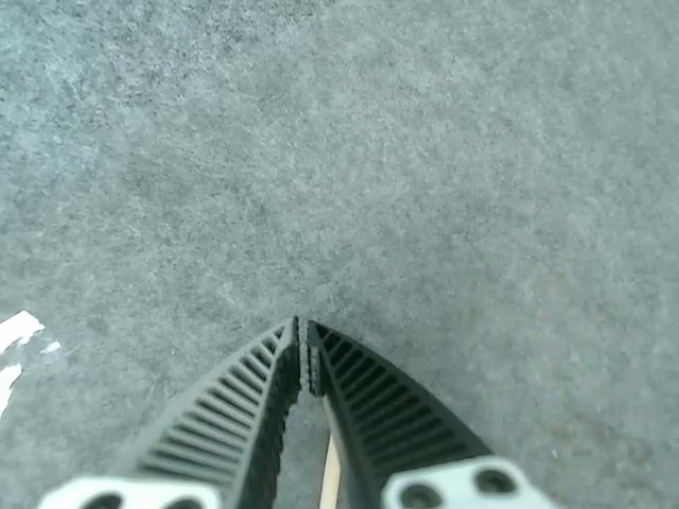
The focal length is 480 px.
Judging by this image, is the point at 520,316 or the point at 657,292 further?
the point at 657,292

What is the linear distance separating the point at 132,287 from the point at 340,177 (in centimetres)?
8.4

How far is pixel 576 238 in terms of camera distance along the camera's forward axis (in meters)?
0.213

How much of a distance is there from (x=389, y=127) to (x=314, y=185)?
4.0 cm

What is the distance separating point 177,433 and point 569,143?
20.3 centimetres

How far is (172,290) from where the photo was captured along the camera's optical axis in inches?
6.46

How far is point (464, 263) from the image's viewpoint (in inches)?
7.73

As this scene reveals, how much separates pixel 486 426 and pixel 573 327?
0.059m

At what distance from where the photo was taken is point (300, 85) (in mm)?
184

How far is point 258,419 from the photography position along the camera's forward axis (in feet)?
0.298

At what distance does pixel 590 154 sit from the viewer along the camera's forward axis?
219 mm

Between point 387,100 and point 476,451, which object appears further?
point 387,100

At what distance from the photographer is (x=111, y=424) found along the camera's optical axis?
0.510ft

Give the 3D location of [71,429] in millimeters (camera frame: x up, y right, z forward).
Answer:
(-55, -84, 152)

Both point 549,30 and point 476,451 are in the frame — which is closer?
point 476,451

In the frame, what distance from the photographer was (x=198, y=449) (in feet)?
0.275

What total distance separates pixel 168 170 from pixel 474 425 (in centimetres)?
15.2

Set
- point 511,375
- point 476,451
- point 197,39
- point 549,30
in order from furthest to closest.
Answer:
point 549,30 > point 511,375 > point 197,39 > point 476,451

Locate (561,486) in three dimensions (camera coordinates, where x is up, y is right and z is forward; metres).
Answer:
(-0.096, 0.093, 0.200)

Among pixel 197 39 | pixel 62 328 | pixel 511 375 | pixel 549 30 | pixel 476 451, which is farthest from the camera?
pixel 549 30

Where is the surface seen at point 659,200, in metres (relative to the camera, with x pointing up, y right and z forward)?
(0.026, 0.153, 0.229)

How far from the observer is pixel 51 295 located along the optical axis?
0.505 feet

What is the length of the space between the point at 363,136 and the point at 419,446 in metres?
0.133
